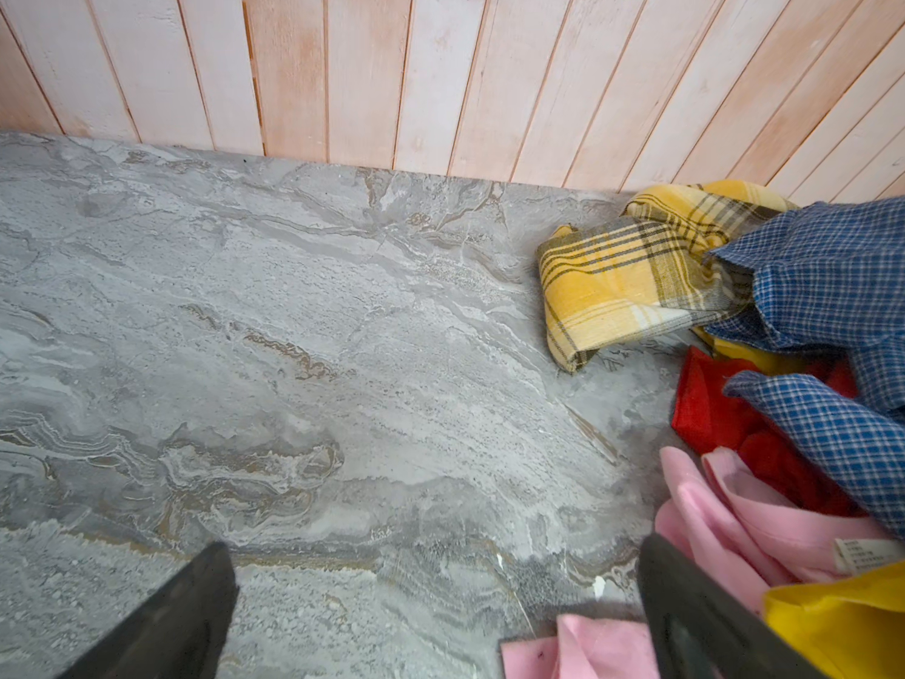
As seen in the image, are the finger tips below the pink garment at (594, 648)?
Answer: No.
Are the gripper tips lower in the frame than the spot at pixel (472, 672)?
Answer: No.
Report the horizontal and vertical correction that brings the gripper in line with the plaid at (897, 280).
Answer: 258 mm right and 9 mm up.
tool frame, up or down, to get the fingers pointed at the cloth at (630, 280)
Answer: Down.
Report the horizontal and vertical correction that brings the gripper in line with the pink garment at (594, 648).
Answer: 83 mm right and 145 mm down.
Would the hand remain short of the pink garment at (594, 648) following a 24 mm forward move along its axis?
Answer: Yes.
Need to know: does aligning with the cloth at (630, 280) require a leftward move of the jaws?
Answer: No.
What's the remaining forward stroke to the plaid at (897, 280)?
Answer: 148 mm.
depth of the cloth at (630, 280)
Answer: 319 mm.
